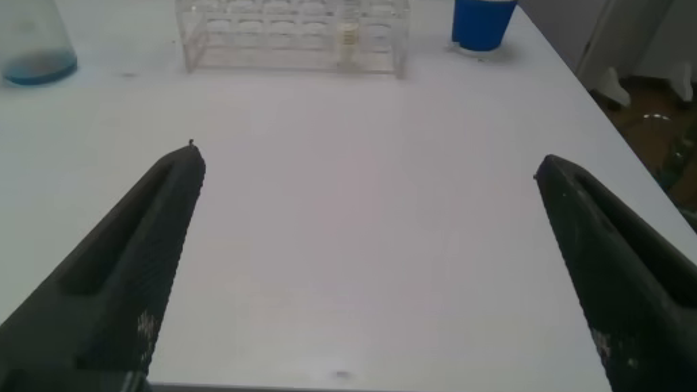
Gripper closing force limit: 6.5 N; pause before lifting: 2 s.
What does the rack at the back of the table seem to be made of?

It seems to be made of clear plastic.

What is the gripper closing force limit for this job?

6.5 N

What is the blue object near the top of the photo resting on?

The white table

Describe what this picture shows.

Two dark gripper fingers reach over a mostly empty white table, with a few items along its far side and a brownish floor partly in view at the right.

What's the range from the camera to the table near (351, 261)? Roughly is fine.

Roughly 12 in from the viewpoint.

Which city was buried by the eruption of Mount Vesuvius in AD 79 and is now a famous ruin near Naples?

Pompeii was buried by the eruption.

